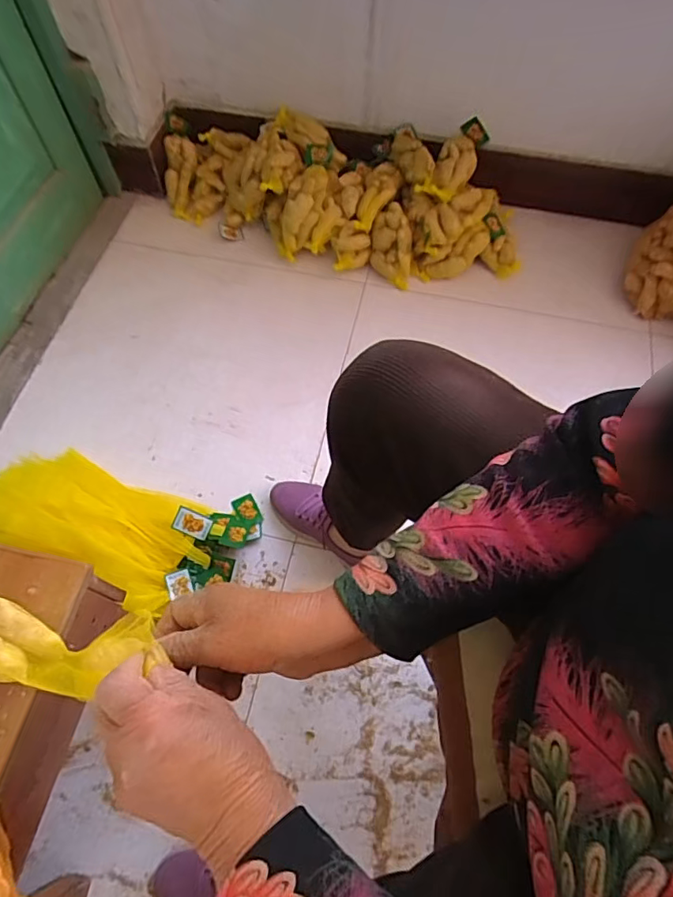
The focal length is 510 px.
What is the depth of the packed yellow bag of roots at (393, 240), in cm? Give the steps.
Edge pixels: (393, 201), (389, 283)
Physical size ≈ 18.0 cm
Size in pixels = √((393 − 389)² + (283 − 201)²) = 82 px
Distance = focal length × physical size / size in pixels = 510 × 18.0 / 82 = 112.0 cm
